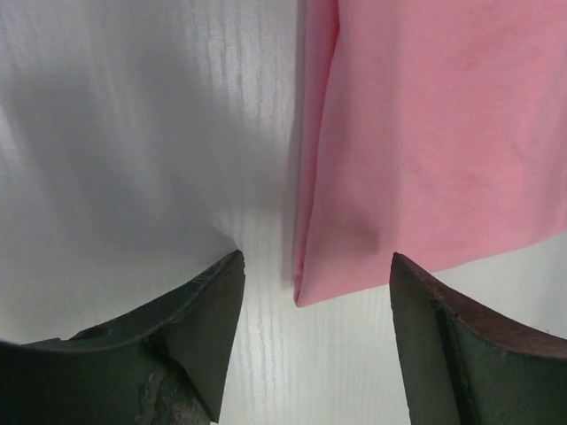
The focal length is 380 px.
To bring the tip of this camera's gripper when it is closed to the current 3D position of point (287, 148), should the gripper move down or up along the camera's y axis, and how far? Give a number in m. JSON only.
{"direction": "up", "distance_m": 0.042}

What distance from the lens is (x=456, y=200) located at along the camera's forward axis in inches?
6.88

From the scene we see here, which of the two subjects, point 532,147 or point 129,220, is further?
point 532,147

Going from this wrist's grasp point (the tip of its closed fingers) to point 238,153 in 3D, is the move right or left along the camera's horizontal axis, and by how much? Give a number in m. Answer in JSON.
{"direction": "left", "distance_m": 0.028}

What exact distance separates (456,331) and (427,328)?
19 mm

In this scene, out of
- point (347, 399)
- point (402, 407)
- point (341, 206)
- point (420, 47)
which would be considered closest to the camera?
point (420, 47)

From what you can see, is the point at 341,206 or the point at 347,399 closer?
the point at 341,206

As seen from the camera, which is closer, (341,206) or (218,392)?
(218,392)

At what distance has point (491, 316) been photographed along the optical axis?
0.084 m

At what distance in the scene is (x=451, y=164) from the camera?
0.534ft

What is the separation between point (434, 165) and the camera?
0.160 meters

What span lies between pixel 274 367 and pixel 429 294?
4.55 inches

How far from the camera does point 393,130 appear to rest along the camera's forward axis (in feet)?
0.479

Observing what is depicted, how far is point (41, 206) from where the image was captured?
11.6 cm

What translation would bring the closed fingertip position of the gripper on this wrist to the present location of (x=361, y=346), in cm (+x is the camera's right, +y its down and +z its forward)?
(3.2, 5.7, 6.4)

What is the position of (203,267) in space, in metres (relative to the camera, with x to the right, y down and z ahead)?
(-0.030, 0.021, 0.147)

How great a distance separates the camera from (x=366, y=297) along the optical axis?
0.195m

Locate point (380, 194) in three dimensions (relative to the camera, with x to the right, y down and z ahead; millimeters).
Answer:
(41, -8, 159)

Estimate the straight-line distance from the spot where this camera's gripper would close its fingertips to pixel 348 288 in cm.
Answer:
3.8

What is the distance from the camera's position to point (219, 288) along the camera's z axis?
11.0 centimetres

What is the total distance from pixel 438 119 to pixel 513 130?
4.4 centimetres

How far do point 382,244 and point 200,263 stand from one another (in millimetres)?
81

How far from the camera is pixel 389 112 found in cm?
14.2

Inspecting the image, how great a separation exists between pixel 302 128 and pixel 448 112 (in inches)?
2.46

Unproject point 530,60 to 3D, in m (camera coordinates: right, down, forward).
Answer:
(0.103, -0.064, 0.151)

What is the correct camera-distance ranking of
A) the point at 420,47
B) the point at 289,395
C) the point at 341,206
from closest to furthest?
1. the point at 420,47
2. the point at 341,206
3. the point at 289,395

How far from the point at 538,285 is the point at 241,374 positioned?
0.239 m
